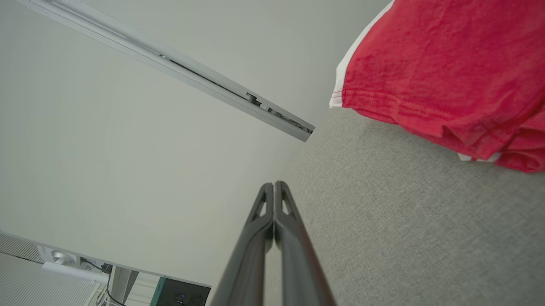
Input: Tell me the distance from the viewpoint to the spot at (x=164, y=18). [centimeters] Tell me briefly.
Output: 55.8 cm, roughly.
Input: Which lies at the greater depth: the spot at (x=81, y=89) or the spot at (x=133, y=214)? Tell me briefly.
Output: Farther: the spot at (x=133, y=214)
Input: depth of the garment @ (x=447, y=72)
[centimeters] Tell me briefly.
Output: About 13.6 cm.
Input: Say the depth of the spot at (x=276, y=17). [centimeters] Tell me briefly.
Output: About 56.5 cm from the camera.
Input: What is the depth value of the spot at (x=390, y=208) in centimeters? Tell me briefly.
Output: 17.3 cm, roughly.
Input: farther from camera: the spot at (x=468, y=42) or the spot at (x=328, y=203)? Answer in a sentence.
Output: The spot at (x=328, y=203) is further away.
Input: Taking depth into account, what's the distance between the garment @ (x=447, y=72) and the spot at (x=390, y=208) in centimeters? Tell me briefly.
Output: Just about 10.9 cm.
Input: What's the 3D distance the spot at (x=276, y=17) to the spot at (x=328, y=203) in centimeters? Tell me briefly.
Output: Best guess: 53.3 cm.
